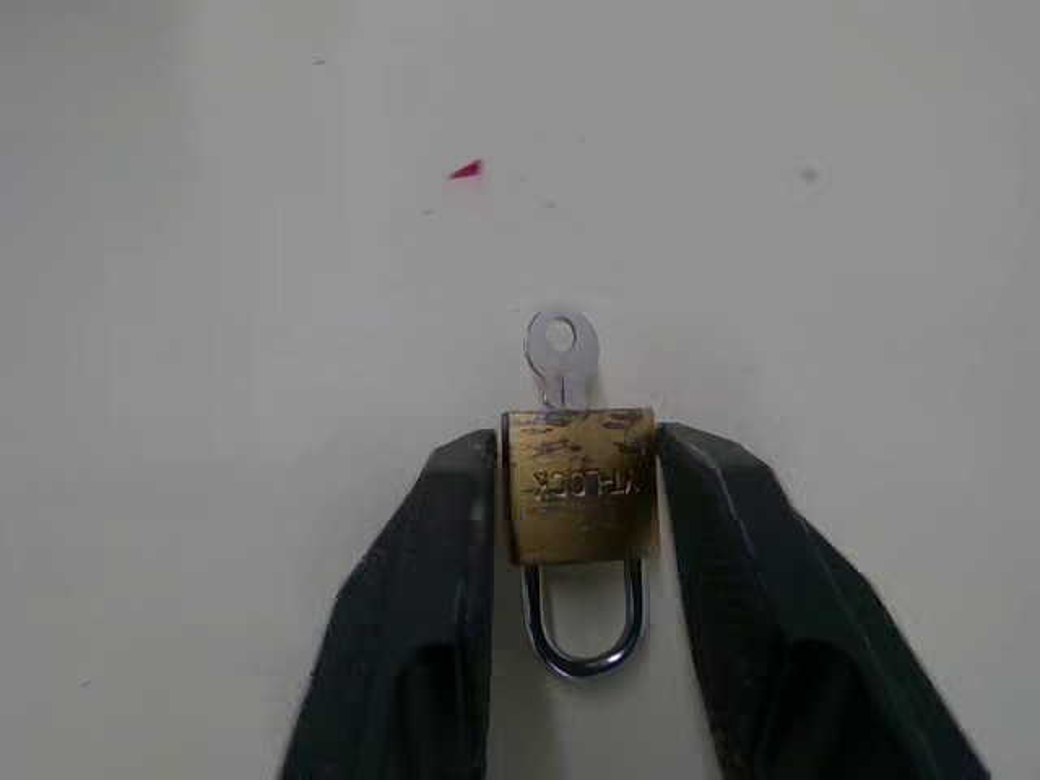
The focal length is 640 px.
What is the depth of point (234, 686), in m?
0.099
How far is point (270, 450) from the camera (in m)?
0.110
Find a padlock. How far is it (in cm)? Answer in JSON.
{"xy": [579, 467], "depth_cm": 9.5}
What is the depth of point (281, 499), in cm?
10.7
